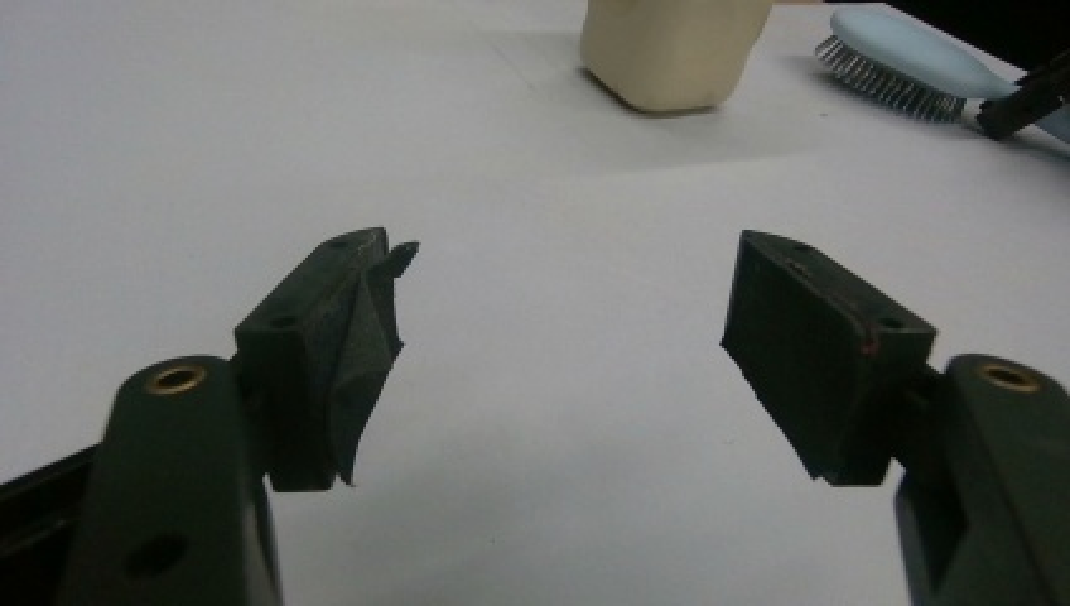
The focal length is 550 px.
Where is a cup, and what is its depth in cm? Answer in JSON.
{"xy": [670, 49], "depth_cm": 28.5}
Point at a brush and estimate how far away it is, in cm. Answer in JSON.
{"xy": [904, 64], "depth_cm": 37.0}
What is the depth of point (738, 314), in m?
0.106
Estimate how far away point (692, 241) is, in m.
0.237
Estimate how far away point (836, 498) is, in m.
0.159
